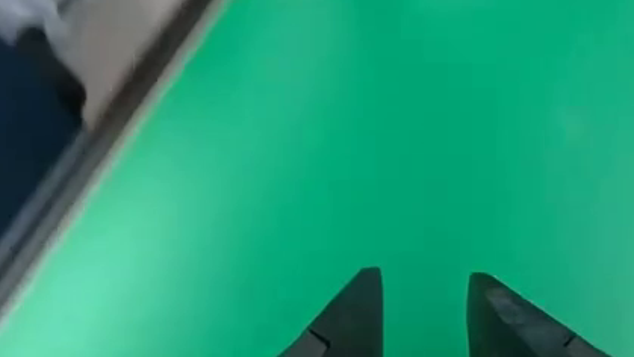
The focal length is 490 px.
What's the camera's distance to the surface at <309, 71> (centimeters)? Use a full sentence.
The surface at <309, 71> appears at a camera distance of 20.8 centimeters.

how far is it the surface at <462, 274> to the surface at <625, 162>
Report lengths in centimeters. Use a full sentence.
distance from the surface at <462, 274> to the surface at <625, 162> is roughly 6.4 centimeters

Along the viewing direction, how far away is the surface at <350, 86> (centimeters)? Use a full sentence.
From the viewpoint of this photo, the surface at <350, 86> is 19.6 centimeters away.

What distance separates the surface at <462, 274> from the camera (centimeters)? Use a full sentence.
The depth of the surface at <462, 274> is 14.7 centimeters.

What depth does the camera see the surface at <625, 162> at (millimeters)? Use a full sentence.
Looking through the camera, the surface at <625, 162> is about 146 millimeters away.

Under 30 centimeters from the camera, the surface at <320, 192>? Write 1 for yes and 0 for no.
1

